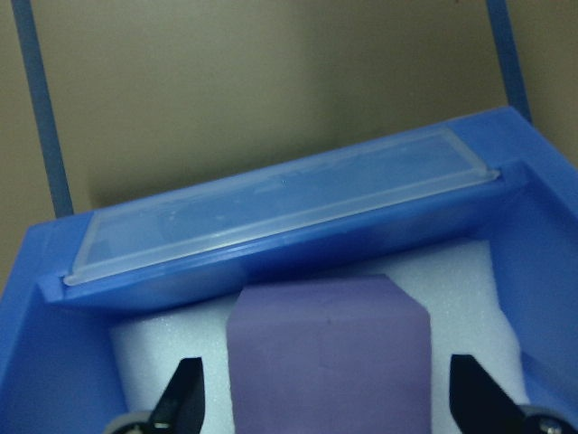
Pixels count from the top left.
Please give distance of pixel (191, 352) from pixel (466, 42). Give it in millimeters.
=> 199 mm.
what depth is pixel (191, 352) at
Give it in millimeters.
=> 180 mm.
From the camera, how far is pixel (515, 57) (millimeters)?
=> 211 mm.
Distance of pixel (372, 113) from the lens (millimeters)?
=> 213 mm.
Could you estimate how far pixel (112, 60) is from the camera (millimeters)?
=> 217 mm.
